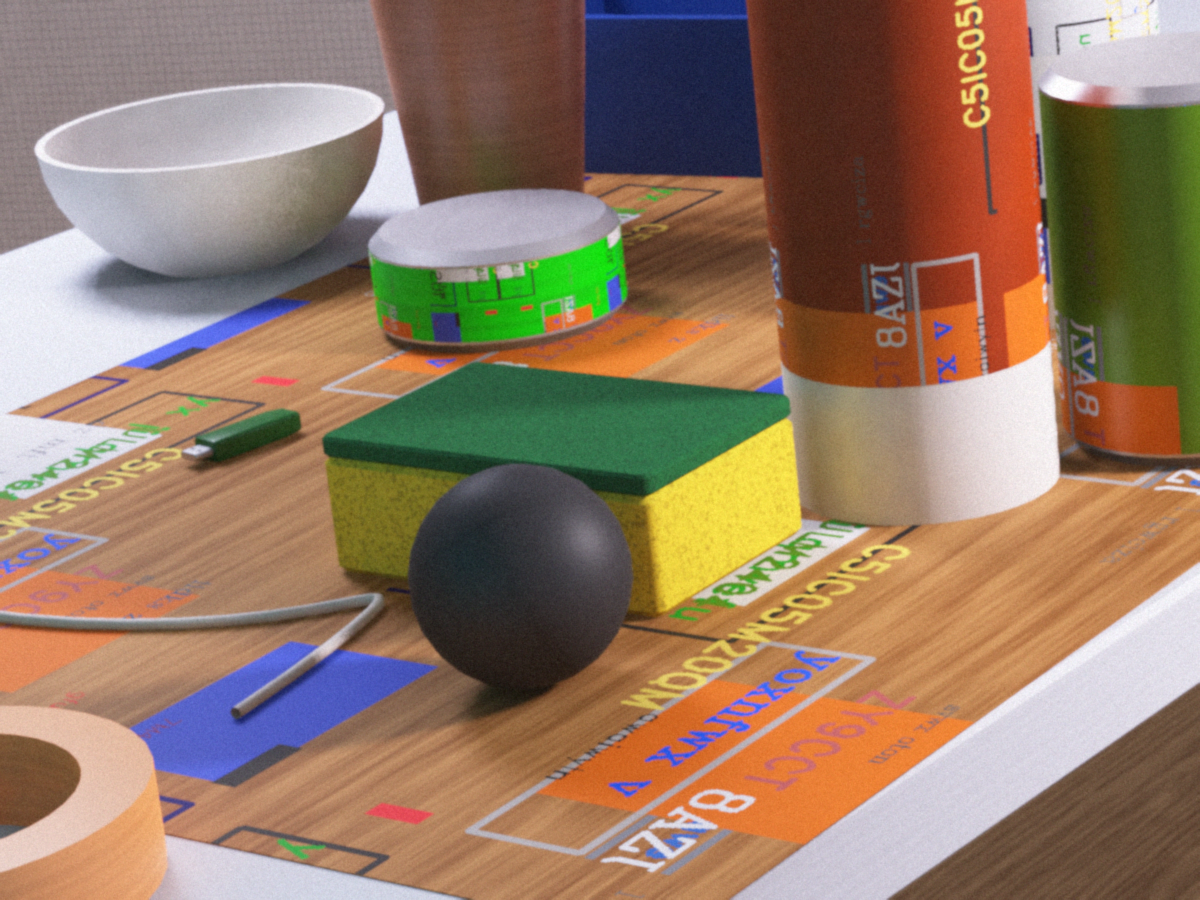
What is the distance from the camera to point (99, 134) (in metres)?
1.439

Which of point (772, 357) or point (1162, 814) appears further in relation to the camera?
point (1162, 814)

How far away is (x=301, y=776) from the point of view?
0.927m

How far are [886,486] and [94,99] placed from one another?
3.366m

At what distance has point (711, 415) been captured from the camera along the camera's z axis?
1.033 meters

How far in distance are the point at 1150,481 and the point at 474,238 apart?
28.7 cm

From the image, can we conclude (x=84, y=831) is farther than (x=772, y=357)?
No

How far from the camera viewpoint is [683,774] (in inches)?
35.54

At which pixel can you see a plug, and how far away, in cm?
(244,436), 117.8 cm

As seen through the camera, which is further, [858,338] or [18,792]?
[858,338]

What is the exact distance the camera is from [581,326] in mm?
1260

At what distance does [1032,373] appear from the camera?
41.49 inches

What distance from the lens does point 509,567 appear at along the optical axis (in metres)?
0.934

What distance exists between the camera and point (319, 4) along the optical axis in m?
4.191

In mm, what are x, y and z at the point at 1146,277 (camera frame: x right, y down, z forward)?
(151, -48, 1055)

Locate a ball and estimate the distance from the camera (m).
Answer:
(520, 576), 0.933 m

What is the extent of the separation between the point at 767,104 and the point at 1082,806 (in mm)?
2166

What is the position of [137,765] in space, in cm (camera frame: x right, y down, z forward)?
(-10.7, 7.3, 88.0)

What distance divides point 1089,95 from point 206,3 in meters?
3.264
